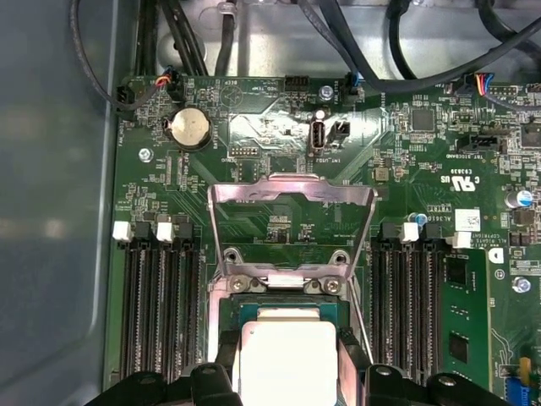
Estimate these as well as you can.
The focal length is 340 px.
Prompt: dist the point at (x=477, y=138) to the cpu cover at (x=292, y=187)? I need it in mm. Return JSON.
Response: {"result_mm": 96}

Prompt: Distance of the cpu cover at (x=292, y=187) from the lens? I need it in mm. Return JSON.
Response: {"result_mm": 174}

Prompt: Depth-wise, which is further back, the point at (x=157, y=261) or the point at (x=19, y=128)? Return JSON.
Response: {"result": "point at (x=157, y=261)"}

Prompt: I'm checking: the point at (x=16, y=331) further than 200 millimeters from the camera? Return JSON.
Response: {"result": false}

